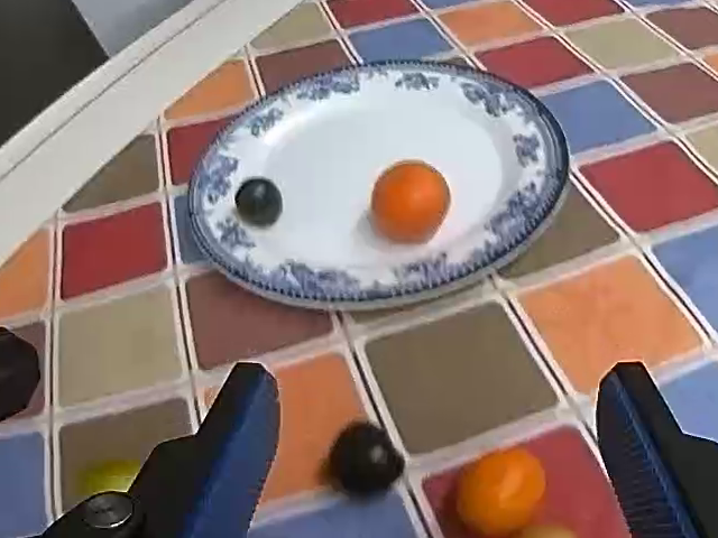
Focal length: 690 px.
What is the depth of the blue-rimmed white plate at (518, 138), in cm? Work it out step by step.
True size ≈ 21.2 cm
Edges: (188, 209), (569, 162)
Apparent size = √((569 − 188)² + (209 − 162)²) = 384 px
Depth = focal length × true size / apparent size = 690 × 21.2 / 384 = 38.1 cm
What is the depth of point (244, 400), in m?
0.10
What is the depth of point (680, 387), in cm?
27.5
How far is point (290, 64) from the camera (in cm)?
51.0
